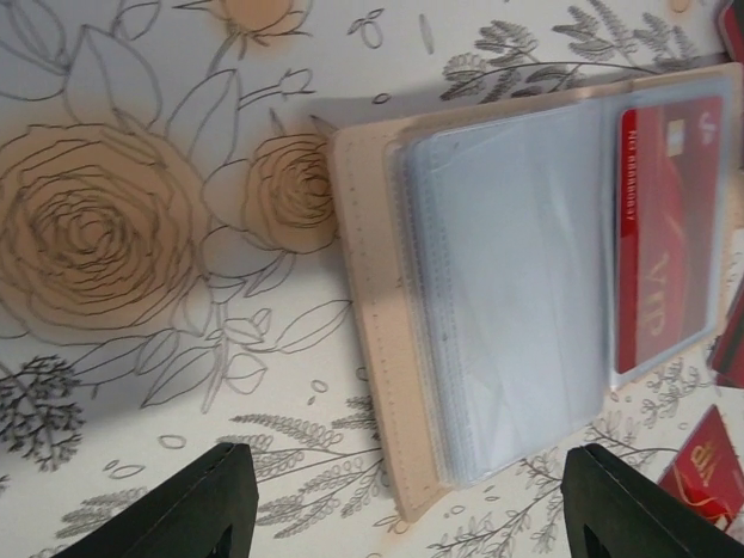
[request] Would it be wrong to say the gripper is to the right of the red credit card located at 669,152 in the wrist camera image?
[reply] Yes.
[request] If the gripper always grabs whichever remaining object is closest to the camera, would it grab the red credit card located at 669,152 later than the red VIP card located at 703,480?
[reply] No.
[request] Gust hitting the red credit card located at 669,152 on its outward-facing side: would it move left or right in the photo?
[reply] Left.
[request] In the OpenGL convention, where the camera looks down the negative z axis, which object has the more negative z value, the red credit card located at 669,152 or the red VIP card located at 703,480?
[reply] The red VIP card.
